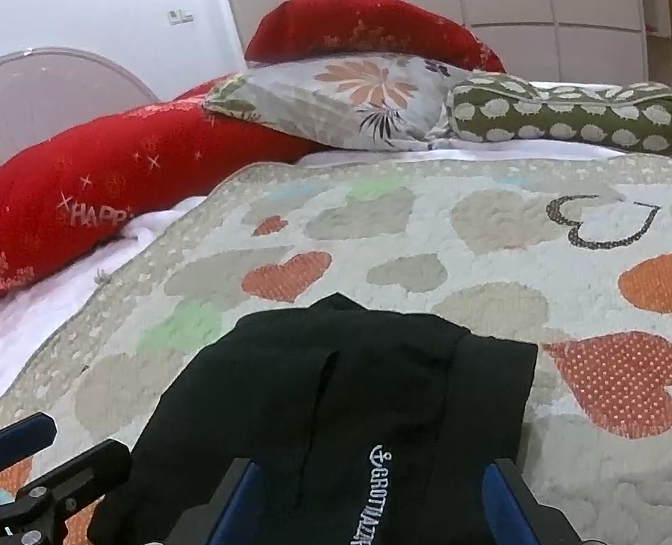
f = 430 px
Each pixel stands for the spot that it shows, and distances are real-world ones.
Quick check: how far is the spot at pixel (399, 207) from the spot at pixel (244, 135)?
about 40.5 centimeters
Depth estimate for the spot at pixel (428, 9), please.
about 179.7 centimeters
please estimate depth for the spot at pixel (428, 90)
about 76.8 centimeters
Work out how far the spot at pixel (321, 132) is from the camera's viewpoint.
about 72.7 centimeters
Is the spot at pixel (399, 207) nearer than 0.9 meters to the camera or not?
yes
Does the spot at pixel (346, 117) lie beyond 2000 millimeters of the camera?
no
